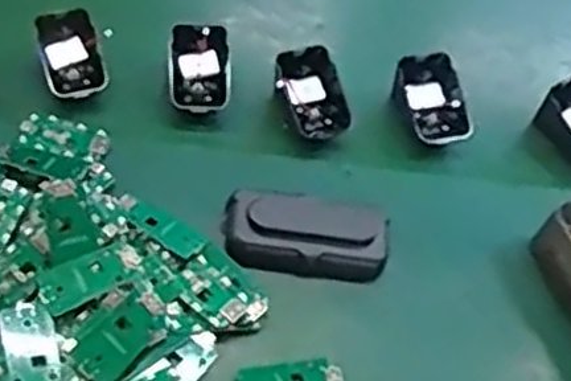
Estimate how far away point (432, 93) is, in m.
0.634
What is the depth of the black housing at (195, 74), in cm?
64.9
